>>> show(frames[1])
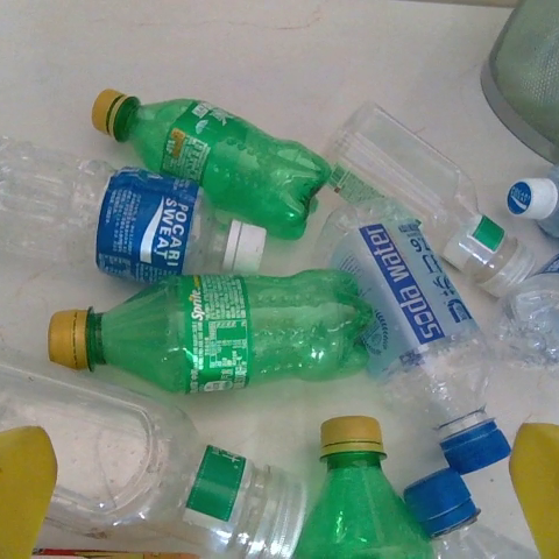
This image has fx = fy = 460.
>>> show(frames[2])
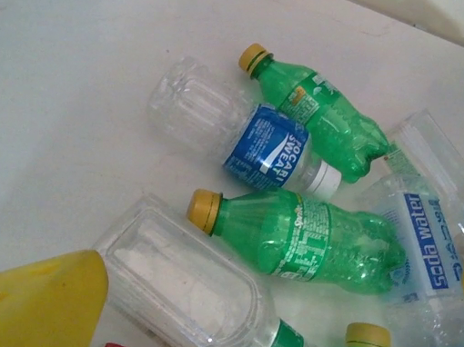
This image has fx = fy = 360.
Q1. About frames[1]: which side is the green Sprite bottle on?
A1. left

